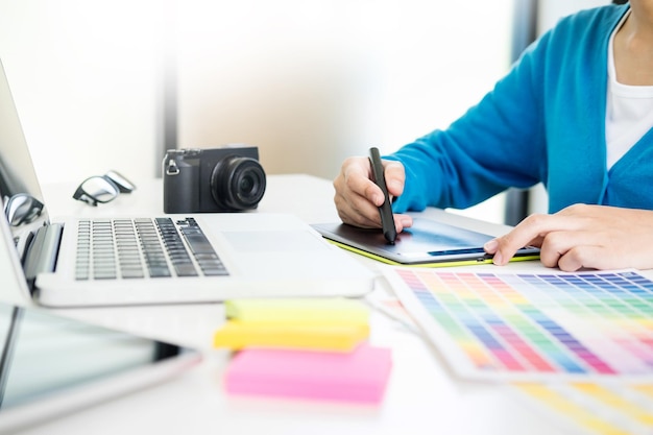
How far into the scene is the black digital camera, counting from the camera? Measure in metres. 1.37 m
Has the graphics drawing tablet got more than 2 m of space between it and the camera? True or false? False
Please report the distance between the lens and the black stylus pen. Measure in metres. 1.22 m
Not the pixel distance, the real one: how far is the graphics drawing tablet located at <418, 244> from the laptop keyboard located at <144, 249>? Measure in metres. 0.28 m
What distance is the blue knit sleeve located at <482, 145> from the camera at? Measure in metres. 1.62 m
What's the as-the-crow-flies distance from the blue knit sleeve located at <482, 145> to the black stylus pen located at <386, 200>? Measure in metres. 0.43 m
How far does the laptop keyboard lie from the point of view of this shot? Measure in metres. 1.03 m
